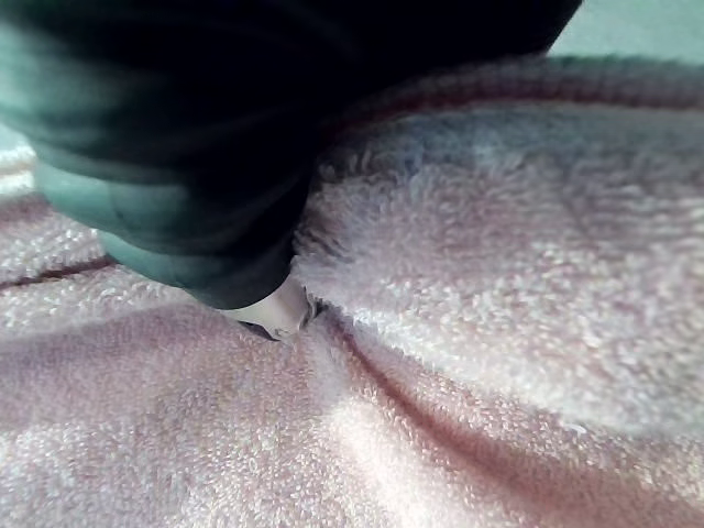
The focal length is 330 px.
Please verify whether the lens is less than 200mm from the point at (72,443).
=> yes
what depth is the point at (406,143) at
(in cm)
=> The camera is 7.2cm from the point at (406,143).
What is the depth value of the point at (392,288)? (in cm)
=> The camera is 8.2cm from the point at (392,288).
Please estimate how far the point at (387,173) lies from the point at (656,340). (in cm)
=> Straight line: 6.3cm.
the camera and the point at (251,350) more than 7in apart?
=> no
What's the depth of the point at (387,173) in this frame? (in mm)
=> The camera is 73mm from the point at (387,173).
